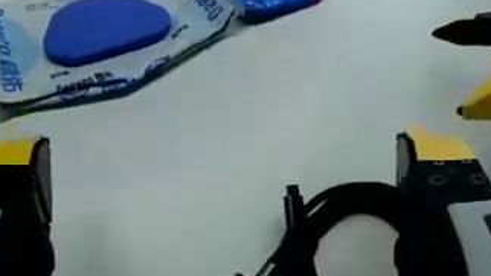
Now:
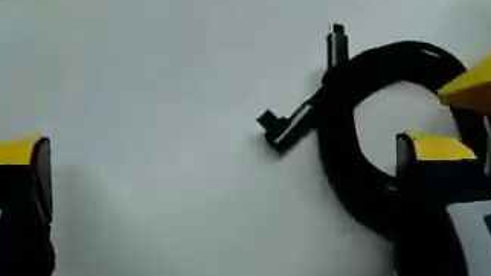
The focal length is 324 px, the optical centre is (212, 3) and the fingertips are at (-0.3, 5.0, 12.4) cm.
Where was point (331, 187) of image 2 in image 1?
out of view
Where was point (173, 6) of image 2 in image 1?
[119, 162]
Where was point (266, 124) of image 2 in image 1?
out of view
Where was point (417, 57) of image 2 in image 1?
[368, 194]
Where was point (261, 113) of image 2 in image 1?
out of view
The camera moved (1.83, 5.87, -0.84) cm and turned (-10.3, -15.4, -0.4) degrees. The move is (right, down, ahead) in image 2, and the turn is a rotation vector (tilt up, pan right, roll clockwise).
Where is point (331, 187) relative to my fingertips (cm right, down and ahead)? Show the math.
Match in image 1: out of view, so can't triangulate
Estimated depth ≈ 11.6 cm
Right of the camera ≈ 5.1 cm
Down from the camera ≈ 7.9 cm
Offset = (right, down, depth) - fingertips = (5.1, 7.9, 11.6) - (-0.3, 5.0, 12.4) = (5.4, 2.9, -0.8) cm
Between the fingers? no
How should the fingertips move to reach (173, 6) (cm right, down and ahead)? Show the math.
Match in image 1: (119, 162)
Lens distortion: too large to triangulate
Estimated depth ≈ 19.9 cm
Right of the camera = (x - centre x) · depth / focal length = (173 - 212) · 19.9 / 324 = -2.4 cm
Down from the camera = (y - centre y) · depth / focal length = (6 - 3) · 19.9 / 324 = 0.2 cm
Offset = (right, down, depth) - fingertips = (-2.4, 0.2, 19.9) - (-0.3, 5.0, 12.4) = (-2.1, -4.8, 7.5) cm
Between the fingers? no
